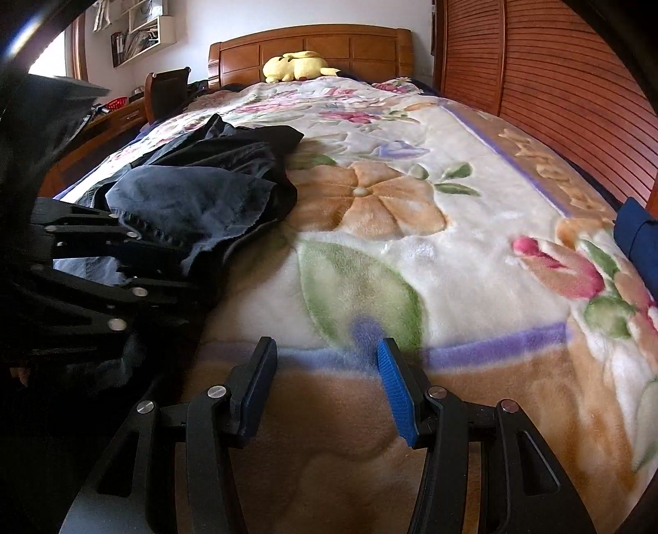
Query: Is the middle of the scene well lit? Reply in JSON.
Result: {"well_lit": true}
Query: Does the spot at (487, 352) lie farther from the camera than the garment at pixel (197, 192)?
Result: nope
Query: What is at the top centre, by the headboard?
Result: It is a yellow plush toy lying on the bed.
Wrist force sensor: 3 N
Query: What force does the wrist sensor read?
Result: 3 N
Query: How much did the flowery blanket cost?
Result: The photo can't show its price.
Query: Compared with the spot at (152, 130), is the yellow plush toy at pixel (296, 66) farther from the camera?
Result: yep
